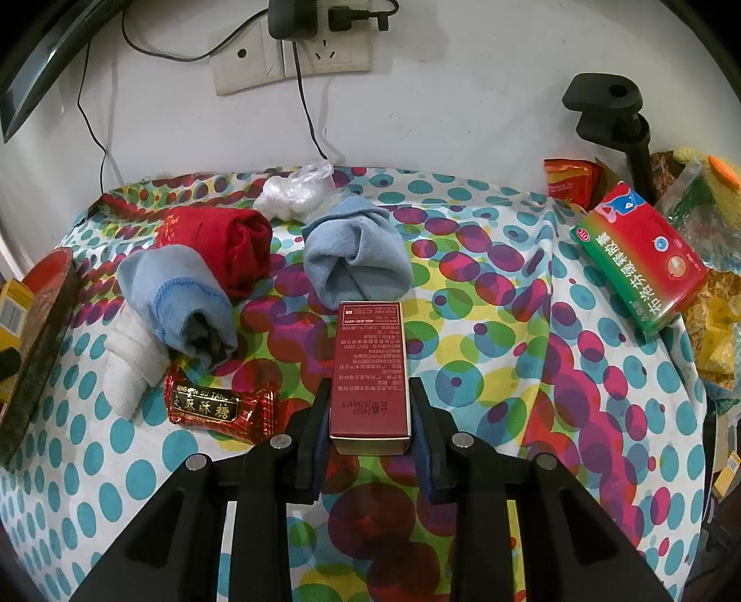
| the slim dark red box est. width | 2.8 cm |
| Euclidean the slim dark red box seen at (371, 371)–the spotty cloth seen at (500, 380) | 6.7 cm |
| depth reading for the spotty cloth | 12.6 cm |
